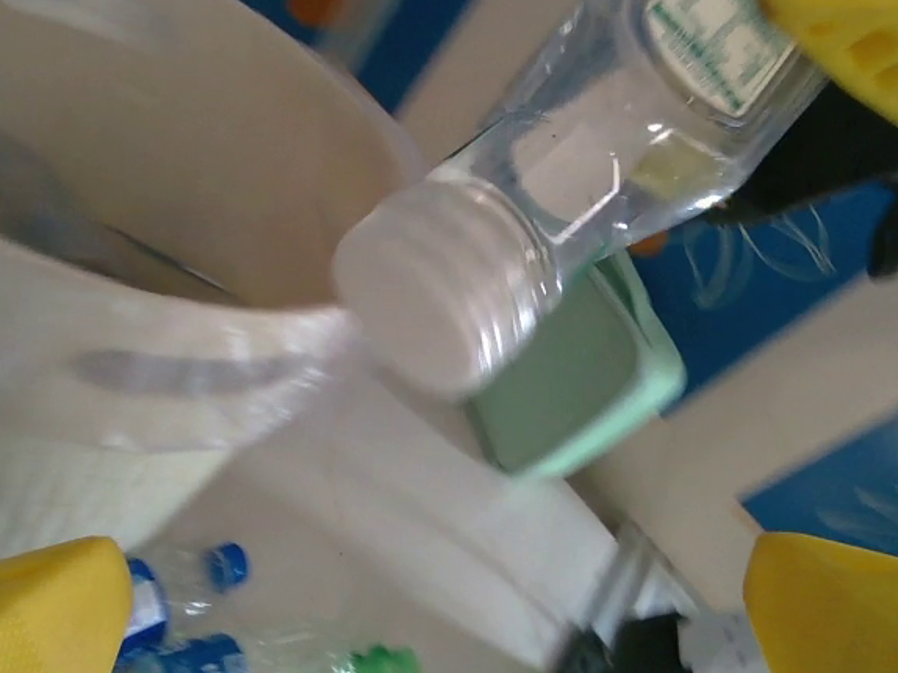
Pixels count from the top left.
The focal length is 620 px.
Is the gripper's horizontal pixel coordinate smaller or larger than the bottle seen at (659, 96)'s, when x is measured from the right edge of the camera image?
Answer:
Larger
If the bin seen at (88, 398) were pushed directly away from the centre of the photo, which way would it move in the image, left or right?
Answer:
Left
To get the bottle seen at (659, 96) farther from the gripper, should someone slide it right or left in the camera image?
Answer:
Right
